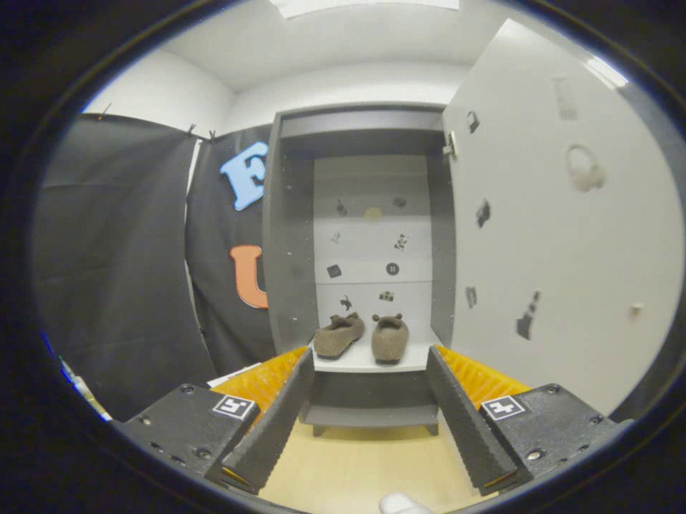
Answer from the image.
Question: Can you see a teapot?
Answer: no

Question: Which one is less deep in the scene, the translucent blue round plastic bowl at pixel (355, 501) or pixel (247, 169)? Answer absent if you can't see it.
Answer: absent

Question: Where in the image do you see a grey shoe cabinet, and how far from the camera (in inches)? Answer absent if you can't see it.
Answer: (289, 236), 20.3 in

